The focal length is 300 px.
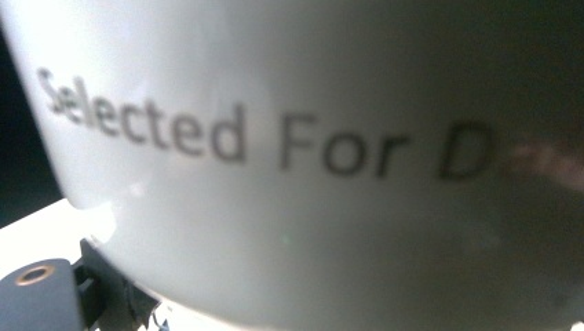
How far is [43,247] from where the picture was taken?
0.421 metres

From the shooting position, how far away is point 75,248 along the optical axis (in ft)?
1.387
